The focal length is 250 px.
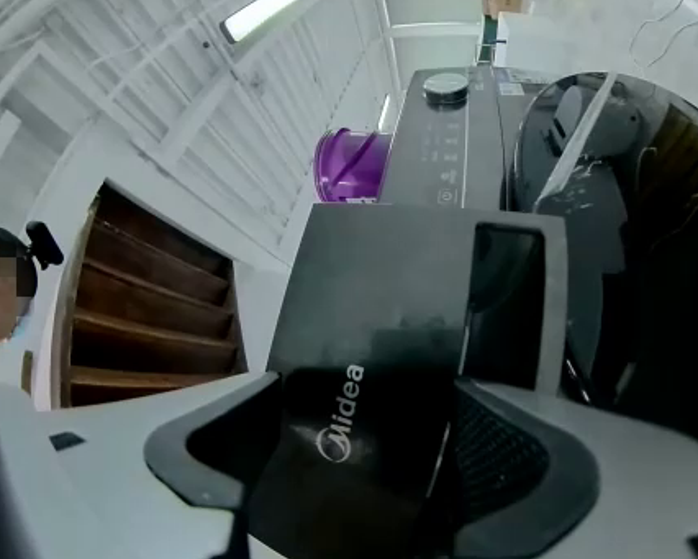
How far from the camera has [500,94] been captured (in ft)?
0.81

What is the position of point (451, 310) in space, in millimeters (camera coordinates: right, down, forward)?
(43, 14, 100)

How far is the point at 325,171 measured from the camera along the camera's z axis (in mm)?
416

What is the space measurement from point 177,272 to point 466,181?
5.983 ft

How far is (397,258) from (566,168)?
20.7cm

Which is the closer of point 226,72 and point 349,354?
point 349,354

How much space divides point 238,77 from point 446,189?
7.130 feet

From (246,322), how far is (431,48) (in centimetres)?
588.0

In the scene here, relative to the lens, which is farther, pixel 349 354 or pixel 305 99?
pixel 305 99

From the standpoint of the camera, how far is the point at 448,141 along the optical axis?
24.9 centimetres

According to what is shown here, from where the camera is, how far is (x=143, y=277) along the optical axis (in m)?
1.30

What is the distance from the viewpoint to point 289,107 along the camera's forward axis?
2.43 metres

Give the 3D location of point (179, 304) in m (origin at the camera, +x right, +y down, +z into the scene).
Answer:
(-1.075, 0.169, 1.422)

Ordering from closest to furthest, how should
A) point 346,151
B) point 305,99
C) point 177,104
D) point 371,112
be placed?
point 346,151 < point 177,104 < point 305,99 < point 371,112

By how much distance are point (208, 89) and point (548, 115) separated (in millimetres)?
2159

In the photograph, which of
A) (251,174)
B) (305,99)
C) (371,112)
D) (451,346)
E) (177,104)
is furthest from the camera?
(371,112)

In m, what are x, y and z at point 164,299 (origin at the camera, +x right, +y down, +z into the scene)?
(-1.104, 0.133, 1.315)

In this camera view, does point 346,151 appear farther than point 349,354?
Yes

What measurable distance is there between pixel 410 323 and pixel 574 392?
0.498 feet

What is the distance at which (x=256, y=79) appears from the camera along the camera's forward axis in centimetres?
153.7

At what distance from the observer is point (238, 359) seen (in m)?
1.76

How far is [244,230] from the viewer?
1.99 metres

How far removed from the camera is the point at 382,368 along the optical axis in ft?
0.34
